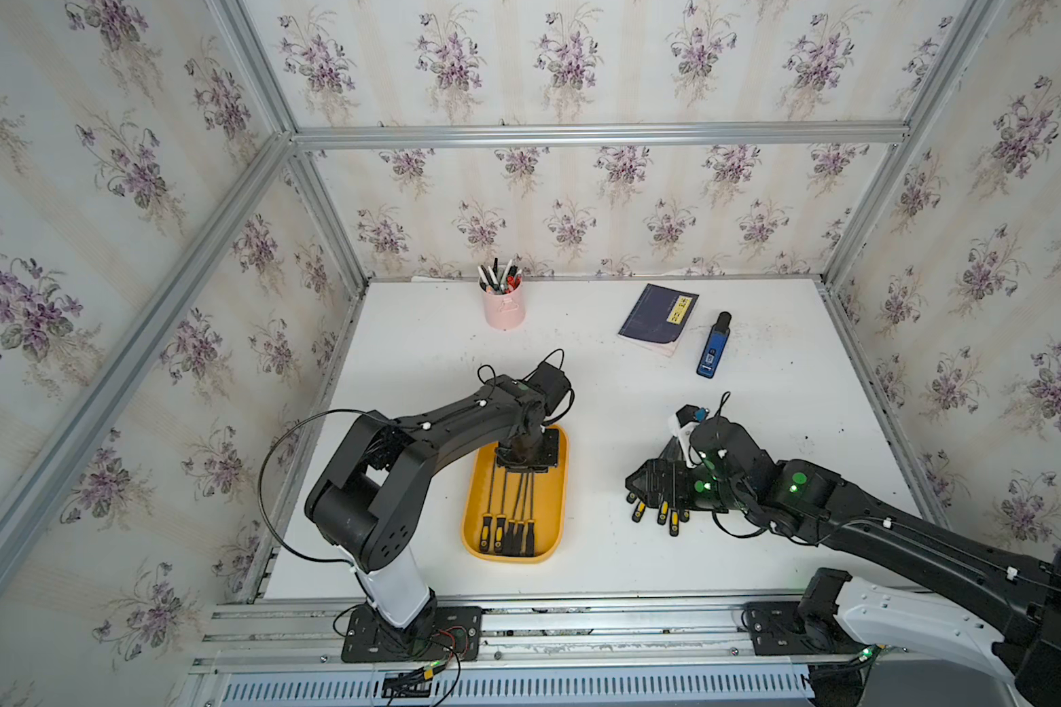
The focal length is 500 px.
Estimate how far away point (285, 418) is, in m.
0.968
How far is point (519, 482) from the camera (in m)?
0.895
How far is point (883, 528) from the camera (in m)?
0.499
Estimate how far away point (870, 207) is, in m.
1.094
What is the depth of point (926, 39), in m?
0.867
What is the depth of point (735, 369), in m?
1.071
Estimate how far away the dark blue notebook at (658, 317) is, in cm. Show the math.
Edges: (634, 306), (683, 328)
Real size ≈ 12.8 cm
Size in pixels = √((683 - 634)² + (328 - 306)²) = 54 px
Distance = focal length × real size / size in pixels = 500 × 12.8 / 54 = 118.5 cm
